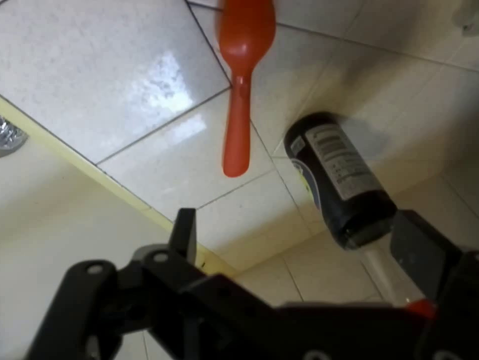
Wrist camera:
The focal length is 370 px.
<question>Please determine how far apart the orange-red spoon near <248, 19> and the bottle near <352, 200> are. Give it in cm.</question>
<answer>13.0</answer>
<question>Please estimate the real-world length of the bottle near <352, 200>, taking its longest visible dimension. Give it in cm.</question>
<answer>10.2</answer>
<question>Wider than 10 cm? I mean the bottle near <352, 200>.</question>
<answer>Nope.</answer>
